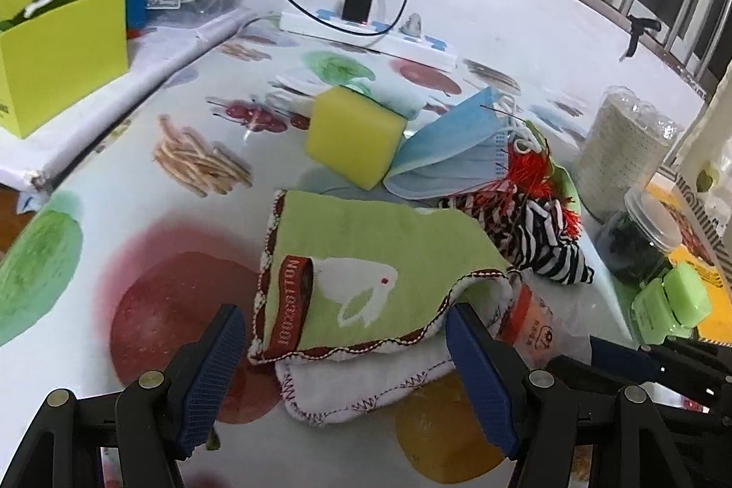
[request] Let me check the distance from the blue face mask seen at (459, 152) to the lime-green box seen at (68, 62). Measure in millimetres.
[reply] About 322 millimetres apart.
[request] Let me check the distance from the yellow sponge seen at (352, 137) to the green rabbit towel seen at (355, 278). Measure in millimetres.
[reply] About 103 millimetres apart.
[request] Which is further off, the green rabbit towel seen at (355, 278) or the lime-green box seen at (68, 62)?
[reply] I think the lime-green box.
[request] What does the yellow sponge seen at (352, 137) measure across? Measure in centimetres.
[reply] Looks like 5.9 centimetres.
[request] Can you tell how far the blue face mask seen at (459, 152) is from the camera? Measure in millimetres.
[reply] Around 198 millimetres.
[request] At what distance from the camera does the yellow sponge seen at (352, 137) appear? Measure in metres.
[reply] Depth: 0.216 metres.
